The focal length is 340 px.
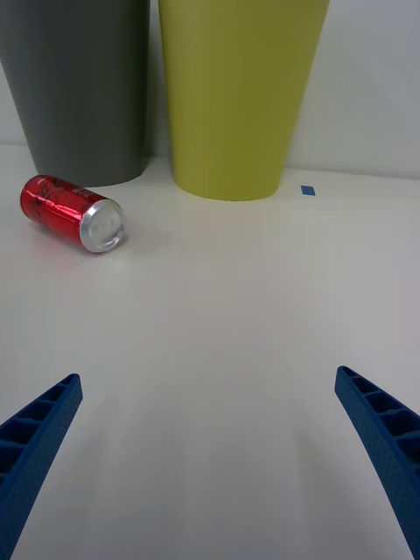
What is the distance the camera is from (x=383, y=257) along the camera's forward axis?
0.363 meters

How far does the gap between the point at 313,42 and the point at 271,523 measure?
443 mm

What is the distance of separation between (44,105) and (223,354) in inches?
14.11

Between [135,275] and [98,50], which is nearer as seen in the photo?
[135,275]

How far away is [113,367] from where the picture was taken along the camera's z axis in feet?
0.735

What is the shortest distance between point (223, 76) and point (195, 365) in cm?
30.9

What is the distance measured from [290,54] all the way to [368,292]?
0.865 feet

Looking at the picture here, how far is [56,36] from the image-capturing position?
1.129ft

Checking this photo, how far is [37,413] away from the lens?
4.90 inches

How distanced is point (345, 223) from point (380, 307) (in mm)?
165

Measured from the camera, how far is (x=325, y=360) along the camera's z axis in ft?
0.791

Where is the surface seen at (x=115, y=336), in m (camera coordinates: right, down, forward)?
(-0.067, 0.040, 0.247)

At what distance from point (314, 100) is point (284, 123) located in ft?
0.536

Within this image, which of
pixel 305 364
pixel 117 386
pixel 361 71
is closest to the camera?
pixel 117 386

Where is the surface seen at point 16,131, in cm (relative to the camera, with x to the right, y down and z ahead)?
(-33.3, -25.8, 58.7)

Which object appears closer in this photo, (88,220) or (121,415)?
(121,415)

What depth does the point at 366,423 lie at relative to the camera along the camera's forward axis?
0.387 feet

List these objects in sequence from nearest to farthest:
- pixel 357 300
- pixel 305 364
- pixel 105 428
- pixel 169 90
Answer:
pixel 105 428 < pixel 305 364 < pixel 357 300 < pixel 169 90

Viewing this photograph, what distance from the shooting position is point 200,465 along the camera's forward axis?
0.578ft

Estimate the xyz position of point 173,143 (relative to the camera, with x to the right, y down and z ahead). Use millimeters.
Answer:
(-47, -184, 457)

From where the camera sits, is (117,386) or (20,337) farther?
(20,337)

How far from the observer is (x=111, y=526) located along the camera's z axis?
15.2 cm

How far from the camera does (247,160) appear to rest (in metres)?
0.427
